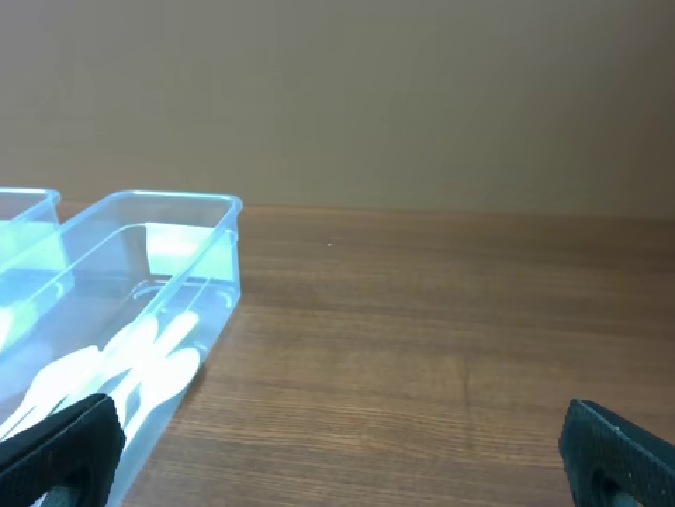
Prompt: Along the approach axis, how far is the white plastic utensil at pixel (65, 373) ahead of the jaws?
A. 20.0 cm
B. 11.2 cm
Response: A. 20.0 cm

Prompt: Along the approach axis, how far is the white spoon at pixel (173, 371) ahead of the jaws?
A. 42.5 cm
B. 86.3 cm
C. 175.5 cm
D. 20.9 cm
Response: D. 20.9 cm

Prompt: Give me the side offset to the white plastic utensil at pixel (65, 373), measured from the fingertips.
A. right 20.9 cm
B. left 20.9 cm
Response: B. left 20.9 cm

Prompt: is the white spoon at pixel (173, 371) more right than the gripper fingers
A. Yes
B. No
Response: B. No

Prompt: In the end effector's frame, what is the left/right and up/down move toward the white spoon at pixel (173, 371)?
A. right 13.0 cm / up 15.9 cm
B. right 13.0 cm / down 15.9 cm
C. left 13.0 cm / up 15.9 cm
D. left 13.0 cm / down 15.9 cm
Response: D. left 13.0 cm / down 15.9 cm

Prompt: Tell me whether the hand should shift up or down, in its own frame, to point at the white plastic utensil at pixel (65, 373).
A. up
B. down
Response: B. down

